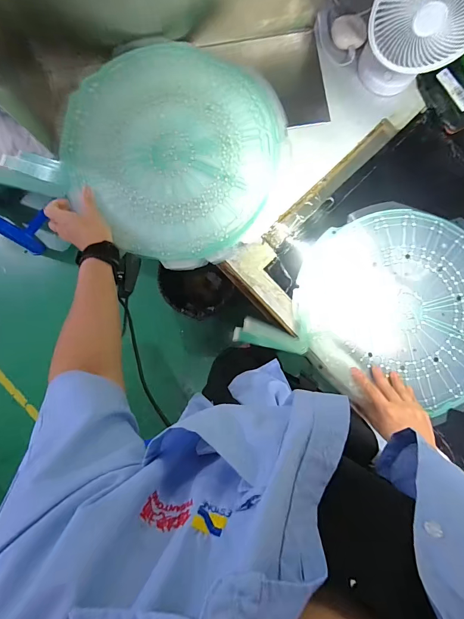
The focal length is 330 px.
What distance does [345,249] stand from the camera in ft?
1.894

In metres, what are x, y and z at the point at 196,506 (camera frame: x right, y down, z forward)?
(-0.022, 0.123, 0.208)

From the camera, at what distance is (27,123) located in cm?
47.2

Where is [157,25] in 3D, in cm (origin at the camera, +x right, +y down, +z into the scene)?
(-11.8, -45.0, 52.2)

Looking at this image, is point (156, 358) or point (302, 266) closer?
point (302, 266)

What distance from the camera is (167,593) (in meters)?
0.168

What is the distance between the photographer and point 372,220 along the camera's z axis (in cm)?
57.6

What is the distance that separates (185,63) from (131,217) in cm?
26.4

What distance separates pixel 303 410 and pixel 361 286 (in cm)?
38.2

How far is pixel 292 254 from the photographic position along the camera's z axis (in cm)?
57.4

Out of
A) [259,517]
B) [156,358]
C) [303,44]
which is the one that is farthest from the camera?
[156,358]

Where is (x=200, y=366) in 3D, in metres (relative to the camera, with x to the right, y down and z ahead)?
(-0.131, 0.234, 1.374)

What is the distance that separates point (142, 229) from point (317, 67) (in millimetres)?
424

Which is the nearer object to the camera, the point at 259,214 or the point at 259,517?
the point at 259,517

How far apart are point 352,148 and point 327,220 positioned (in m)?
0.143

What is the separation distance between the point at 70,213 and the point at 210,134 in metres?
0.258

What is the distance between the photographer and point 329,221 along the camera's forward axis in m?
0.576

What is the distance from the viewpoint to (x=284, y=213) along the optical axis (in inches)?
22.74

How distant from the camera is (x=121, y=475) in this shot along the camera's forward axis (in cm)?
22.0

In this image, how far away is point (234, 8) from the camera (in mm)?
518

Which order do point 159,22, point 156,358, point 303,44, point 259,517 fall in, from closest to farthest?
1. point 259,517
2. point 159,22
3. point 303,44
4. point 156,358

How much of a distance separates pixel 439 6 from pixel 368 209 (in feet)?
0.860
